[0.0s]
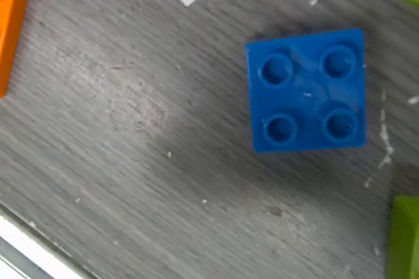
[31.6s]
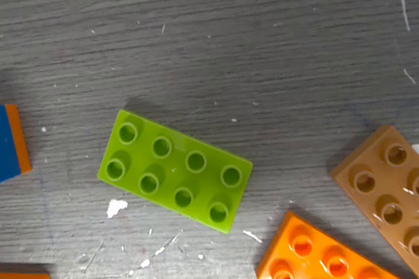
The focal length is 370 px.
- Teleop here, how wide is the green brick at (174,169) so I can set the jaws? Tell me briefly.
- 1.2 in
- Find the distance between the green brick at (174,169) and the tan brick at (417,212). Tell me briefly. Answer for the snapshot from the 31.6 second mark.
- Straight line: 4.0 in.
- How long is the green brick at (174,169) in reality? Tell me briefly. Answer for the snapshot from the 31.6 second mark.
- About 2.5 in, I think.
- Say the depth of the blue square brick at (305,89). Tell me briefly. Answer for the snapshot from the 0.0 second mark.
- About 4.1 in.
